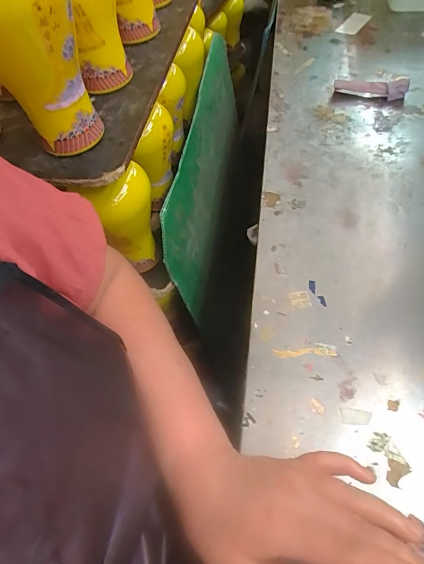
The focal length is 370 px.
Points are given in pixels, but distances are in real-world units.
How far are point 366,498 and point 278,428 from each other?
10.9cm

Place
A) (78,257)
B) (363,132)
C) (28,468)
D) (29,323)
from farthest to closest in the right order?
(363,132)
(78,257)
(29,323)
(28,468)

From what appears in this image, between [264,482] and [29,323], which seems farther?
[264,482]

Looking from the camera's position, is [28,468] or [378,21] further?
[378,21]

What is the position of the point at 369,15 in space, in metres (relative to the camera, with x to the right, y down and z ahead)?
(0.308, -0.523, 0.721)

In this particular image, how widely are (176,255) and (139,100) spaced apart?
21.5 centimetres

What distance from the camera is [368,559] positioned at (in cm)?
21.8

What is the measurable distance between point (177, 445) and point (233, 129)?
2.500ft

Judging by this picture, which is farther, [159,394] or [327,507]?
[159,394]

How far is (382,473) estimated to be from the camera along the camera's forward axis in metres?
0.332

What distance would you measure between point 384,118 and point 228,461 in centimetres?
59.2

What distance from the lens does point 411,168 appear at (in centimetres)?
54.5

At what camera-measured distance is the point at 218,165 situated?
0.750 meters

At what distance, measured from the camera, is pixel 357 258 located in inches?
18.17

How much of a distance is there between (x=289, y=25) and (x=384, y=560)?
2.844 feet

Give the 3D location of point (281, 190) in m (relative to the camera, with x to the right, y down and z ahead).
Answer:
(0.101, -0.134, 0.536)

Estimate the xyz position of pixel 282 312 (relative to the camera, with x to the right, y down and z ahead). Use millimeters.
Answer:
(82, 35, 431)

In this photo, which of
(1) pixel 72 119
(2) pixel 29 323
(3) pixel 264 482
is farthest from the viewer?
(1) pixel 72 119

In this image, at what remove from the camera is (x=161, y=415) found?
297 millimetres

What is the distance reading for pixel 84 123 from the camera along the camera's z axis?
0.372 m

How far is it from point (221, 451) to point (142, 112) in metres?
0.361

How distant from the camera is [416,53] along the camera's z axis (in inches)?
26.32

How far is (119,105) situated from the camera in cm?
42.8
